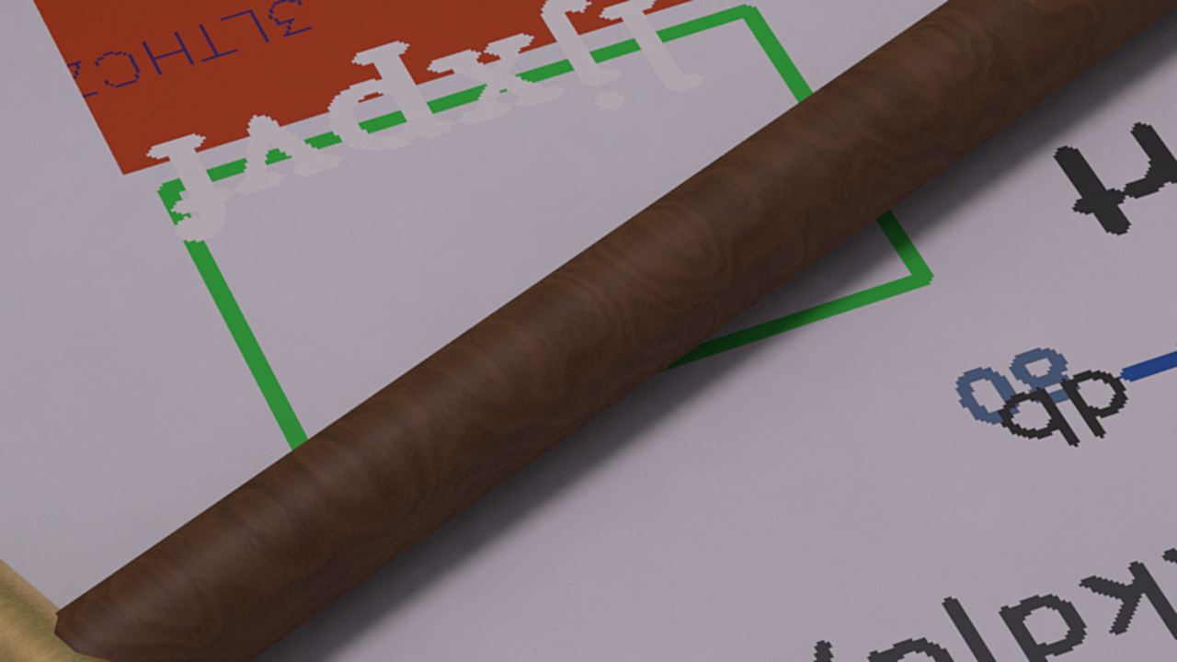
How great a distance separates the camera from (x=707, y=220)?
895 millimetres

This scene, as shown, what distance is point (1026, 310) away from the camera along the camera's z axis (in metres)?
0.913

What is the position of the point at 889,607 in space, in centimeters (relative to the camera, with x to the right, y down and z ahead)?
(5.0, 4.6, 86.6)

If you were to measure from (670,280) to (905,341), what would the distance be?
0.047 metres

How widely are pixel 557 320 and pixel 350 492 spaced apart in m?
0.050

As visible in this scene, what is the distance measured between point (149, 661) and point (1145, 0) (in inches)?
9.08

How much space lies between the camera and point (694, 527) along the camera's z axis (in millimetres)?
880

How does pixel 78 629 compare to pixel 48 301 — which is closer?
pixel 78 629

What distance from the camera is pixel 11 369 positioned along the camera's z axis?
0.911 metres

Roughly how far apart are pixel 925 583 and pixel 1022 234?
0.084 m

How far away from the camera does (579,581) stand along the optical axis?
0.872 metres

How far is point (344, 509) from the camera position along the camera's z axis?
0.854 meters

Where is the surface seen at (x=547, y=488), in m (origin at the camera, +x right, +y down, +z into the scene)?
(-0.007, 0.027, 0.887)

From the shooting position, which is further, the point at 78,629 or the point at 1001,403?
the point at 1001,403

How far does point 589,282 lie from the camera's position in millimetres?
885

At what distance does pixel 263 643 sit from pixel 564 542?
58mm

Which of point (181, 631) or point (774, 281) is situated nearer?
point (181, 631)

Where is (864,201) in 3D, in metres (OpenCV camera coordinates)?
(0.048, -0.022, 0.911)

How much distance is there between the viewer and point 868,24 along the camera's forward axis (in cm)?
96.5

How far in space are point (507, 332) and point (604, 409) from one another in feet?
0.076

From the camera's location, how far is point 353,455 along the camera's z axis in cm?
85.9
